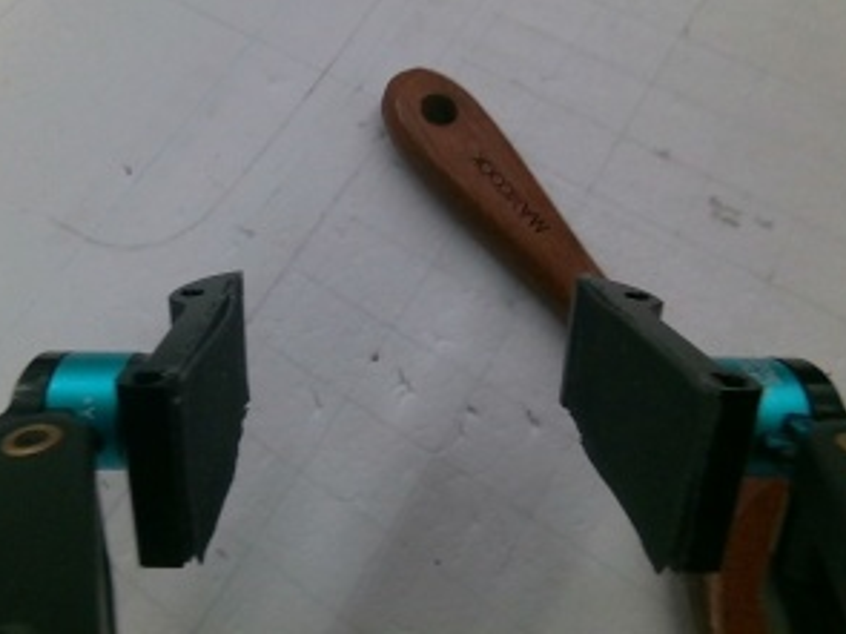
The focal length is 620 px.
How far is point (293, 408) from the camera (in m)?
0.143
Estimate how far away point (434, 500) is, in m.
0.134
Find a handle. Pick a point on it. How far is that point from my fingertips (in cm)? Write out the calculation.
Where the fingertips would meet: pixel (400, 331), depth ≈ 11.4 cm
Handle: pixel (451, 139), depth ≈ 15.2 cm
Ahead = object depth - fingertip depth = 15.2 - 11.4 = 3.8 cm
Right of the fingertips ≈ 1.6 cm
Down from the fingertips ≈ -4.4 cm
Total distance = √(ahead² + right² + down²) = √(3.8² + 1.6² + (-4.4)²) = 6.0 cm
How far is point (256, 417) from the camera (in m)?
0.143
